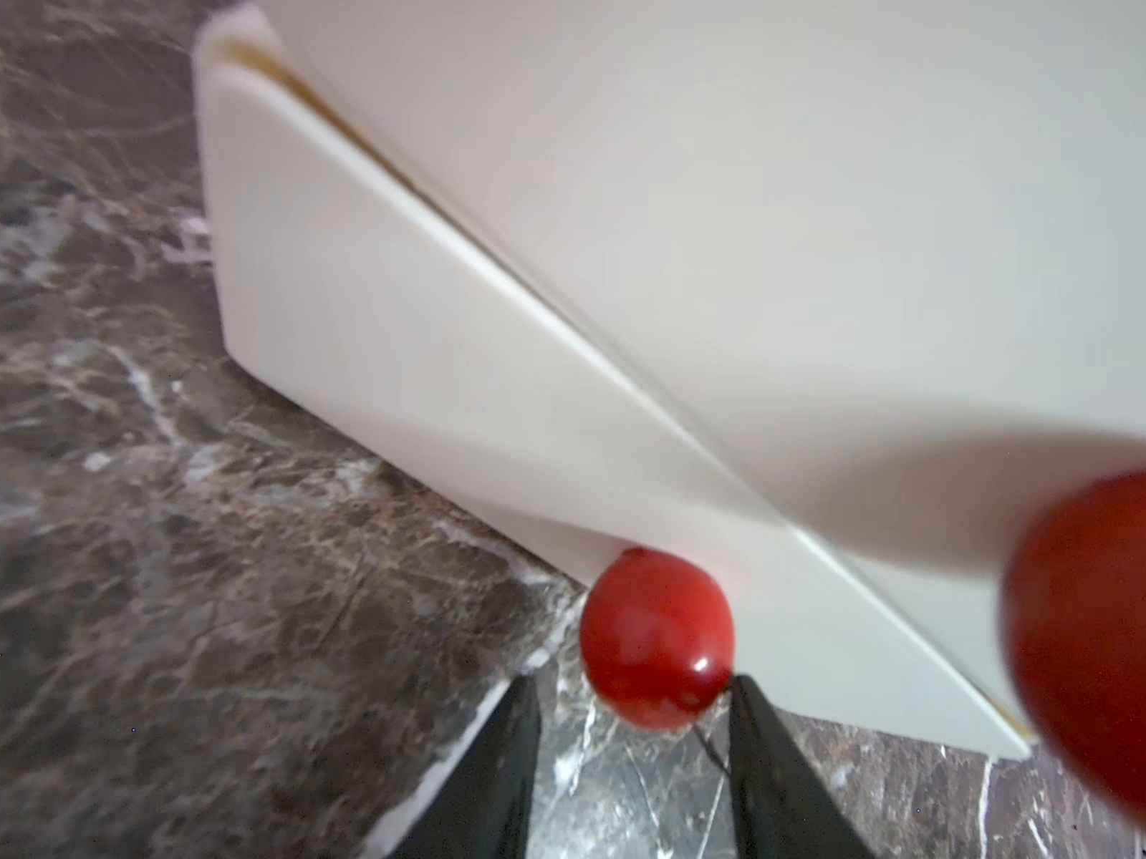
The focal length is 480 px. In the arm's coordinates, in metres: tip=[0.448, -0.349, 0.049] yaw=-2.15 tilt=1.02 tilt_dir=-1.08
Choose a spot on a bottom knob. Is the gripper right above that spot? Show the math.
Bottom knob: at (657, 640)
Going straight down, the gripper lands at: (632, 701)
Offset right in the image ≈ -0.006 m, ignoring height (the point only appears right of the landing spot because of the viewpoint)
Offset up in the image ≈ 0.011 m
Image right, in the arm's axes = (cos(yaw), sin(yaw)) = (cos(-2.15), sin(-2.15)) = (-0.547, -0.837)
Image up, in the arm's axes = (-sin(yaw), cos(yaw)) = (0.837, -0.547)
Move = offset right × image right + offset up × image up = -0.006 × (-0.547, -0.837) + 0.011 × (0.837, -0.547) = (0.012, -0.001) m
Target = tip + move = (0.448, -0.349) + (0.012, -0.001) = (0.460, -0.350) m
Distance to move = √(0.012² + (-0.001)²) = 0.012 m
Lined up (within 0.02 m)? 0.012 < 0.02, so yes
